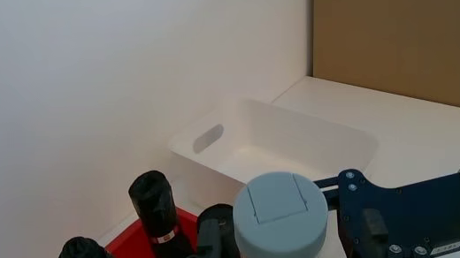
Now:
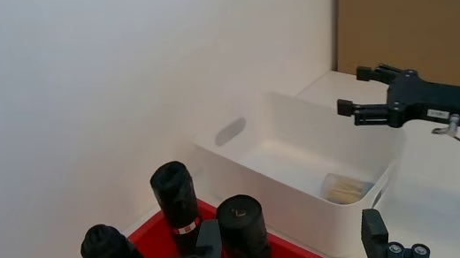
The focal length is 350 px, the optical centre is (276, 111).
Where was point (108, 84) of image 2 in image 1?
[83, 92]
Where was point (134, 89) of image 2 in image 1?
[111, 97]
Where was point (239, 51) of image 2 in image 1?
[216, 58]
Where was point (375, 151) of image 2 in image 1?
[350, 156]
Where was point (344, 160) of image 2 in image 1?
[320, 165]
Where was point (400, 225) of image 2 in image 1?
hidden
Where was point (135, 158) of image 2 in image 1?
[111, 167]
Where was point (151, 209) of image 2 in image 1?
[126, 218]
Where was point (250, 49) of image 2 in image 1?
[227, 56]
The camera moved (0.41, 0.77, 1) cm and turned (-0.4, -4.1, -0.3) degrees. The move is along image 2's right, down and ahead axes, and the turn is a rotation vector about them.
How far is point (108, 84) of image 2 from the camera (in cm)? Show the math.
In image 1: (83, 92)
Lens distortion: small
Corrected for the turn = (83, 92) rotated by (0.4, 4.1, 0.3) degrees = (115, 89)
Shift in x = 115 - 108 = 7 px, too small to triangulate
Depth: about 46.9 cm
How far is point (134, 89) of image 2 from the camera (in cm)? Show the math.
In image 1: (111, 97)
Lens distortion: small
Corrected for the turn = (111, 97) rotated by (0.4, 4.1, 0.3) degrees = (141, 94)
Shift in x = 141 - 134 = 7 px, too small to triangulate
Depth: about 50.4 cm
